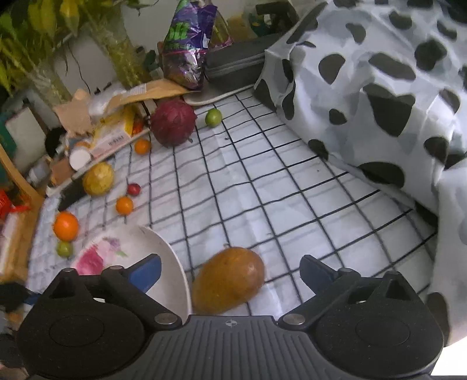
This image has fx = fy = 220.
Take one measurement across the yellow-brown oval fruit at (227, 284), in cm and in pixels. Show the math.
Real size ≈ 4.9 cm
Edges: (213, 255), (238, 306)
Size in pixels = sqrt((238 - 213)^2 + (306 - 255)^2) = 57 px
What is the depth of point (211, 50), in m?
0.409
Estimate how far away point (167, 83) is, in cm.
40.6
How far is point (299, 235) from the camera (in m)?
0.204
